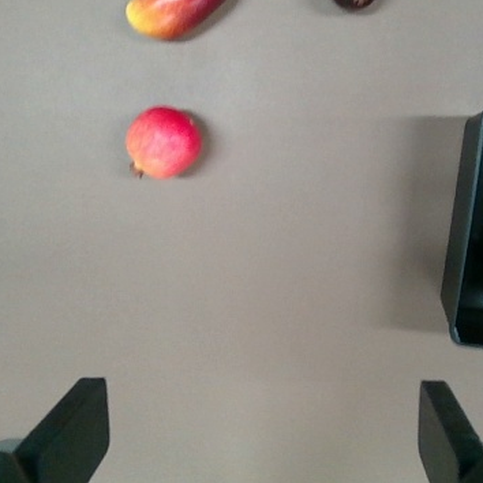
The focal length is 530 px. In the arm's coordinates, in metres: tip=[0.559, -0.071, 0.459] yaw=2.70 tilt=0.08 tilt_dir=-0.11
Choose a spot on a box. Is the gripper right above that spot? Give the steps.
Box: pixel (465, 227)
Spot straight below the gripper: (318, 214)
Error right in the picture ~ 0.151 m
Error up in the picture ~ -0.003 m
Picture right, in the arm's axes = (cos(yaw), sin(yaw)) = (cos(2.70), sin(2.70)) = (-0.904, 0.427)
Picture up, in the arm's axes = (-sin(yaw), cos(yaw)) = (-0.427, -0.904)
Move = error right * picture right + error up * picture up = 0.151 * (-0.904, 0.427) + (-0.003) * (-0.427, -0.904) = (-0.135, 0.067) m
Goal = tip + move = (0.559, -0.071) + (-0.135, 0.067) = (0.424, -0.004) m
Distance to move = sqrt((-0.135)**2 + 0.067**2) = 0.151 m
Lined up (within 0.02 m)? 0.151 >= 0.02, so no
